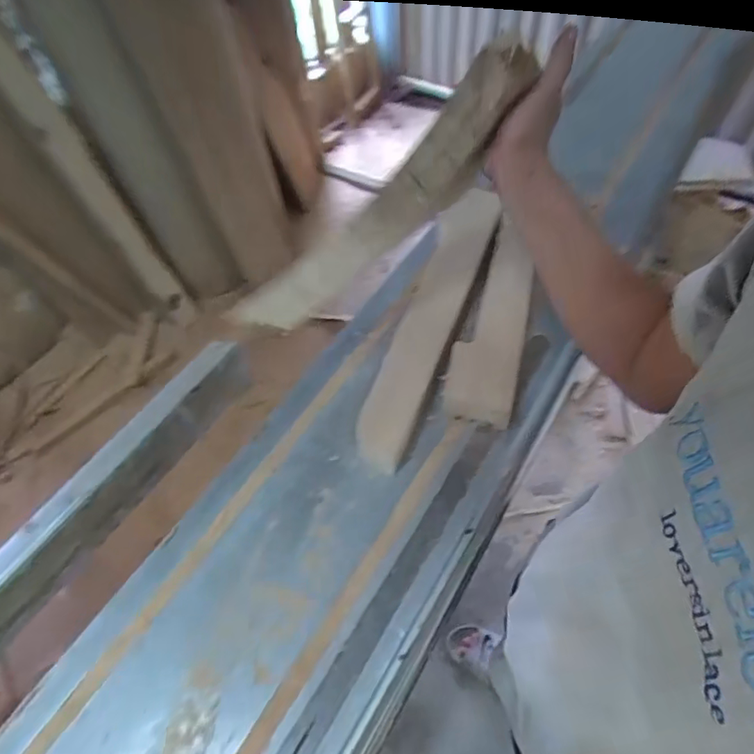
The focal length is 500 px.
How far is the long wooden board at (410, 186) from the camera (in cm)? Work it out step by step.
Endpoints: (533, 52), (271, 327)
Physical size ≈ 39.3 cm
Apparent size = sqrt((533 - 271)^2 + (327 - 52)^2) = 380 px
Distance from the camera = focal length * physical size / apparent size = 500 * 39.3 / 380 = 51.7 cm
